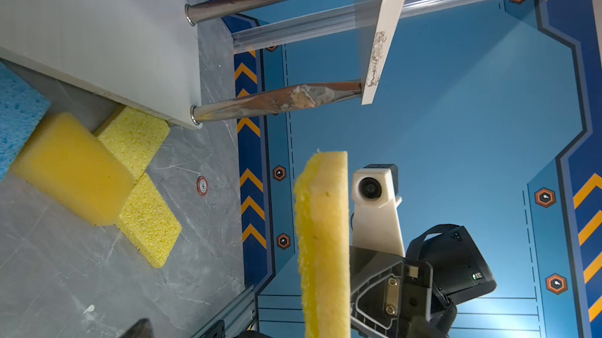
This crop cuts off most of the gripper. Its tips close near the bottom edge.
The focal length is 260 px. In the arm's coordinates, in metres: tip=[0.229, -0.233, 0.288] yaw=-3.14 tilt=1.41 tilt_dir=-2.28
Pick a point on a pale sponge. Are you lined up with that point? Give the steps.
Pale sponge: pixel (321, 186)
Spot straight below the gripper: left of the image
Gap right in the image ≈ -0.007 m (as if seen from straight overhead; perspective puts the point's pixel right of the landing spot)
Gap up in the image ≈ 0.049 m
Image right, in the arm's axes = (cos(yaw), sin(yaw)) = (cos(-3.14), sin(-3.14)) = (-1.000, -0.002)
Image up, in the arm's axes = (-sin(yaw), cos(yaw)) = (0.002, -1.000)
Move = gap right × image right + gap up × image up = -0.007 × (-1.000, -0.002) + 0.049 × (0.002, -1.000) = (0.007, -0.049) m
New position = tip + move = (0.229, -0.233) + (0.007, -0.049) = (0.236, -0.282) m
Length of the move = √(0.007² + (-0.049)²) = 0.049 m
Lined up (within 0.02 m)? 0.049 ≥ 0.02, so no
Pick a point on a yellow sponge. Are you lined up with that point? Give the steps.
Yellow sponge: pixel (62, 161)
Spot straight below the gripper: left of the image
Gap right in the image ≈ 0.075 m
Gap up in the image ≈ 0.132 m
Image right, in the arm's axes = (cos(yaw), sin(yaw)) = (cos(-3.14), sin(-3.14)) = (-1.000, -0.002)
Image up, in the arm's axes = (-sin(yaw), cos(yaw)) = (0.002, -1.000)
Move = gap right × image right + gap up × image up = 0.075 × (-1.000, -0.002) + 0.132 × (0.002, -1.000) = (-0.075, -0.132) m
New position = tip + move = (0.229, -0.233) + (-0.075, -0.132) = (0.154, -0.365) m
Length of the move = √((-0.075)² + (-0.132)²) = 0.152 m
Lined up (within 0.02 m)? 0.152 ≥ 0.02, so no
